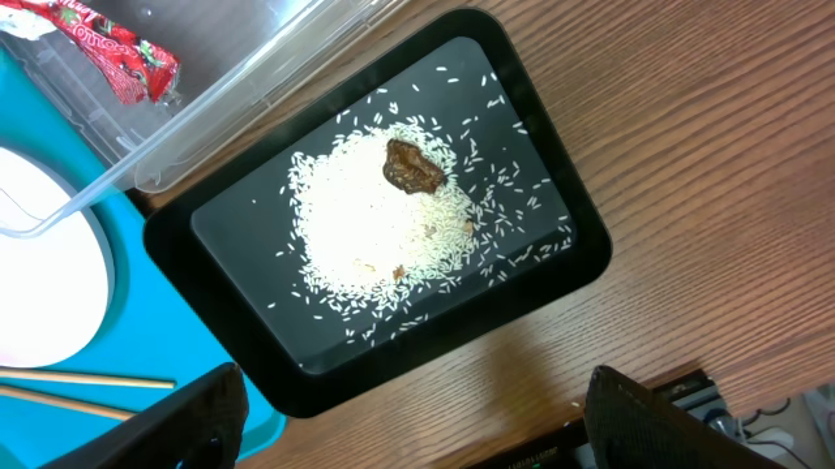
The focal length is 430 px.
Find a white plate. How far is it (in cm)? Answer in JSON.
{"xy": [56, 266], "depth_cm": 33.5}
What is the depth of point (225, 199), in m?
0.313
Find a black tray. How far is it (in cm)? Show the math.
Pixel: (215, 235)
Opposite edges: (305, 110), (459, 346)
Size in the image = sqrt((459 - 305)^2 + (346 - 110)^2) = 282 px
Physical size: about 19.7 cm
Distance from the camera = focal length * physical size / size in the image = 430 * 19.7 / 282 = 30.0 cm
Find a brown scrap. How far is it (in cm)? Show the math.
Pixel: (412, 173)
Opposite edges: (387, 148), (432, 193)
Size in the image = sqrt((432 - 387)^2 + (193 - 148)^2) = 64 px
Physical size: about 4.2 cm
Distance from the camera = focal length * physical size / size in the image = 430 * 4.2 / 64 = 28.2 cm
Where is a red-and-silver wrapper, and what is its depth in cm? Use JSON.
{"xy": [137, 65], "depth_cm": 24.1}
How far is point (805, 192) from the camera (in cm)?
28.4
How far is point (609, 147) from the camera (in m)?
0.285
